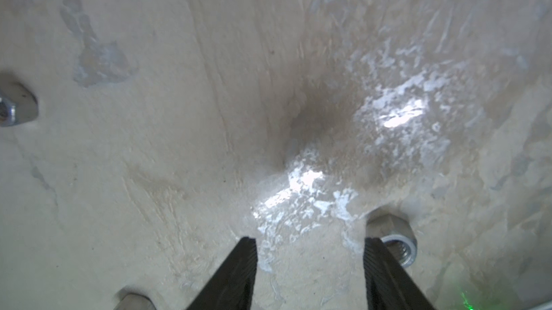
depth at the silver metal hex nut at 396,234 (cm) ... 11.5
